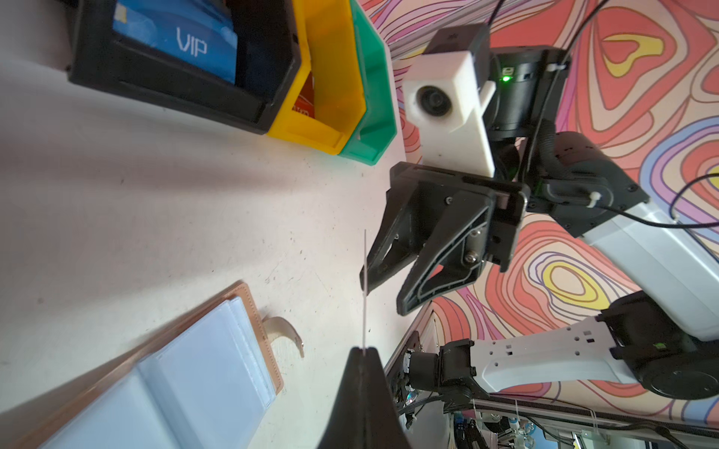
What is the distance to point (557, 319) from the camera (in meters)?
0.645

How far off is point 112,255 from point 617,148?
860mm

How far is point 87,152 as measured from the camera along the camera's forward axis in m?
0.142

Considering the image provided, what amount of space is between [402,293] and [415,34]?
0.835 m

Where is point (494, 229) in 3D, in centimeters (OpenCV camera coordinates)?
(9.5, 0.5, 17.9)

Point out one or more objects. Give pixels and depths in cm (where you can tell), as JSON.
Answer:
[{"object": "black bin", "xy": [186, 97], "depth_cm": 16.2}, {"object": "yellow bin", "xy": [330, 78], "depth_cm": 31.9}, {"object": "orange card", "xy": [305, 105]}, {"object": "blue card", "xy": [175, 38], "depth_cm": 17.3}]

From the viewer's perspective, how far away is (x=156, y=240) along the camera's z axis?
166 millimetres

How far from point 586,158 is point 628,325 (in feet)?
0.813

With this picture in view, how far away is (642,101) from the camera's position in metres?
0.546

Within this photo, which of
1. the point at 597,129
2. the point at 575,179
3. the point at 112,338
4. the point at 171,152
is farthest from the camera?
the point at 597,129

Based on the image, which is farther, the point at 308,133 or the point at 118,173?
the point at 308,133

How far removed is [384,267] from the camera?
0.173 m

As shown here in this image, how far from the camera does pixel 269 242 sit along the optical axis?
25.0 cm

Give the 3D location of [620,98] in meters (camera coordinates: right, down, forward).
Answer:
(0.580, -0.256, 0.562)

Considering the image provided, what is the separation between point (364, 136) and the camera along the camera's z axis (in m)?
0.434

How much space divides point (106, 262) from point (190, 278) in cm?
4.8

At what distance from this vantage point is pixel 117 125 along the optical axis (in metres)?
0.155

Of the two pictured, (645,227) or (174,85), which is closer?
(174,85)
